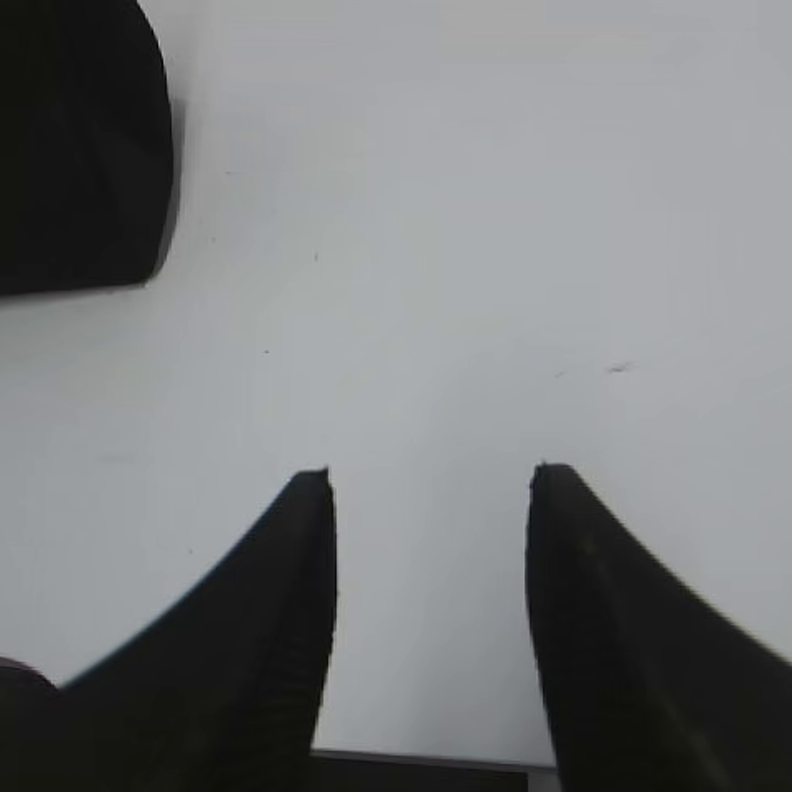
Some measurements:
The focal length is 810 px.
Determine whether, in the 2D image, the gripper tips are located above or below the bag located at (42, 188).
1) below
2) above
1
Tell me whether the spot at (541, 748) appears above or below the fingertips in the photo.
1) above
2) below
2
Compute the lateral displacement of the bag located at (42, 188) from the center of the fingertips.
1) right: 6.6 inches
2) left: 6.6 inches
2
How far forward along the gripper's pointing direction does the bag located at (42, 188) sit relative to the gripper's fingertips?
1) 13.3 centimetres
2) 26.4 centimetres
2
